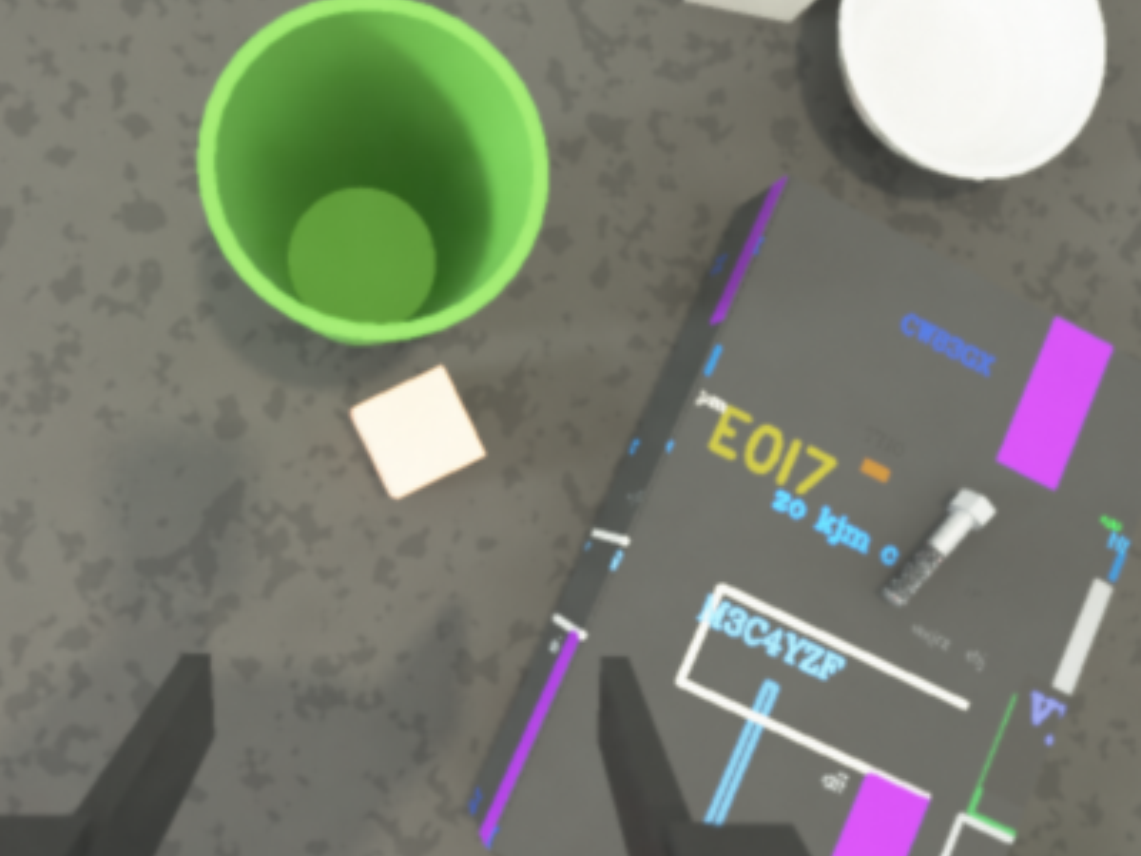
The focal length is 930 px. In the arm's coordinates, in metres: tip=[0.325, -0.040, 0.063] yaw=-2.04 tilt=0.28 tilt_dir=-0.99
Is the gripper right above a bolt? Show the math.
Bolt: at (939, 543)
Where the gripper would land: (376, 604)
Offset right in the picture ~ 0.149 m
Offset up in the picture ~ 0.020 m
Picture right, in the arm's axes = (cos(yaw), sin(yaw)) = (cos(-2.04), sin(-2.04)) = (-0.452, -0.892)
Picture up, in the arm's axes = (-sin(yaw), cos(yaw)) = (0.892, -0.452)
Move = offset right * picture right + offset up * picture up = 0.149 * (-0.452, -0.892) + 0.020 * (0.892, -0.452) = (-0.050, -0.142) m
New position = tip + move = (0.325, -0.040) + (-0.050, -0.142) = (0.275, -0.182) m
Distance to move = sqrt((-0.050)**2 + (-0.142)**2) = 0.151 m
Lined up (within 0.02 m)? 0.151 >= 0.02, so no
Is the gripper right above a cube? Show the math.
Cube: at (417, 432)
Where the gripper would land: (376, 604)
Offset right in the picture ~ 0.009 m
Offset up in the picture ~ 0.048 m
Picture right, in the arm's axes = (cos(yaw), sin(yaw)) = (cos(-2.04), sin(-2.04)) = (-0.452, -0.892)
Picture up, in the arm's axes = (-sin(yaw), cos(yaw)) = (0.892, -0.452)
Move = offset right * picture right + offset up * picture up = 0.009 * (-0.452, -0.892) + 0.048 * (0.892, -0.452) = (0.039, -0.030) m
New position = tip + move = (0.325, -0.040) + (0.039, -0.030) = (0.364, -0.070) m
Distance to move = sqrt(0.039**2 + (-0.030)**2) = 0.049 m
Lined up (within 0.02 m)? 0.049 >= 0.02, so no
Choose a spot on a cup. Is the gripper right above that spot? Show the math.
Cup: at (372, 166)
Where the gripper would land: (376, 604)
Offset right in the picture ~ -0.003 m
Offset up in the picture ~ 0.122 m
Picture right, in the arm's axes = (cos(yaw), sin(yaw)) = (cos(-2.04), sin(-2.04)) = (-0.452, -0.892)
Picture up, in the arm's axes = (-sin(yaw), cos(yaw)) = (0.892, -0.452)
Move = offset right * picture right + offset up * picture up = -0.003 * (-0.452, -0.892) + 0.122 * (0.892, -0.452) = (0.110, -0.052) m
New position = tip + move = (0.325, -0.040) + (0.110, -0.052) = (0.435, -0.092) m
Distance to move = sqrt(0.110**2 + (-0.052)**2) = 0.122 m
Lined up (within 0.02 m)? 0.122 >= 0.02, so no
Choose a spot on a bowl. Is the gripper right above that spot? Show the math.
Bowl: at (971, 38)
Where the gripper would land: (376, 604)
Offset right in the picture ~ 0.186 m
Offset up in the picture ~ 0.176 m
Picture right, in the arm's axes = (cos(yaw), sin(yaw)) = (cos(-2.04), sin(-2.04)) = (-0.452, -0.892)
Picture up, in the arm's axes = (-sin(yaw), cos(yaw)) = (0.892, -0.452)
Move = offset right * picture right + offset up * picture up = 0.186 * (-0.452, -0.892) + 0.176 * (0.892, -0.452) = (0.073, -0.245) m
New position = tip + move = (0.325, -0.040) + (0.073, -0.245) = (0.398, -0.285) m
Distance to move = sqrt(0.073**2 + (-0.245)**2) = 0.256 m
Lined up (within 0.02 m)? 0.256 >= 0.02, so no
